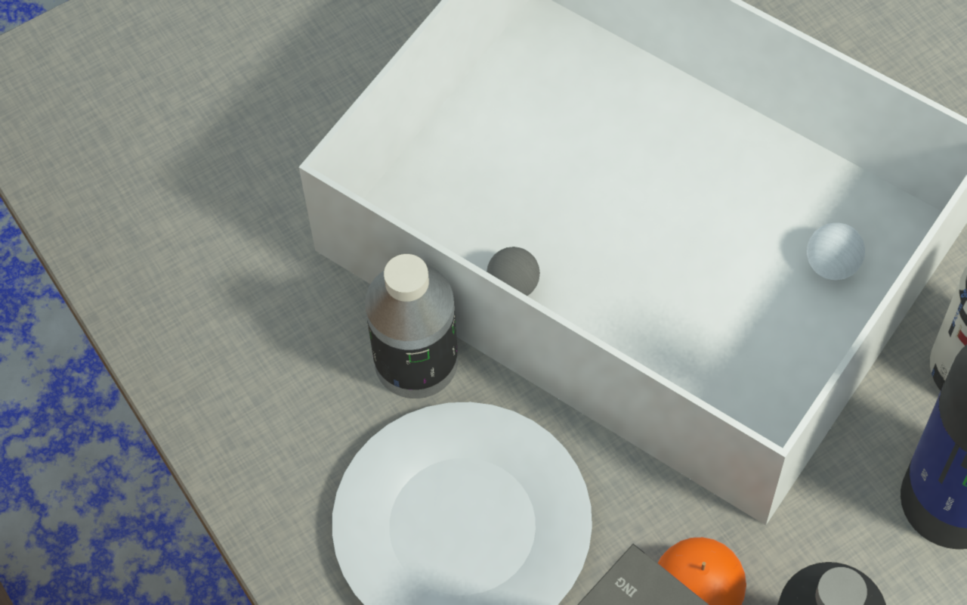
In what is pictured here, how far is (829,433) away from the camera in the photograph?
141.7 centimetres

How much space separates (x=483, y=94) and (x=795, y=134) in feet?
0.815

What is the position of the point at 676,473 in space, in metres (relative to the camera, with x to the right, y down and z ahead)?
(0.139, 0.123, 1.405)

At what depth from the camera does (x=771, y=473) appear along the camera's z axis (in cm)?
131.1

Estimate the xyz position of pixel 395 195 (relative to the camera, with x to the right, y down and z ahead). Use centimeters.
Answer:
(-6.8, -8.3, 151.6)

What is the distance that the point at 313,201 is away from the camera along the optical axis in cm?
142.5

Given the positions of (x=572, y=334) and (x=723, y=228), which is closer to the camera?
(x=572, y=334)

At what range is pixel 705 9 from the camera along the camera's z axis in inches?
58.30

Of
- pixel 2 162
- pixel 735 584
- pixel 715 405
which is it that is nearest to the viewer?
pixel 735 584

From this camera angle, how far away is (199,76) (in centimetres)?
157.6

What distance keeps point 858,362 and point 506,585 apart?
0.951 feet

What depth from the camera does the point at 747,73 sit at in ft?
4.964

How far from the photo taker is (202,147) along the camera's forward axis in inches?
60.80

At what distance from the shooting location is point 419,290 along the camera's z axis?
4.365ft

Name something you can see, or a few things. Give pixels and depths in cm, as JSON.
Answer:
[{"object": "plate", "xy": [461, 511], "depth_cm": 139.0}, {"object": "ball", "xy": [515, 268], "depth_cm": 143.9}]

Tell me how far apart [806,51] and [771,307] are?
0.627 feet

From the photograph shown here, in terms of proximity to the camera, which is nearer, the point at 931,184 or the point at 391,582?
the point at 391,582

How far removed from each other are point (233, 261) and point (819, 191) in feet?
1.490
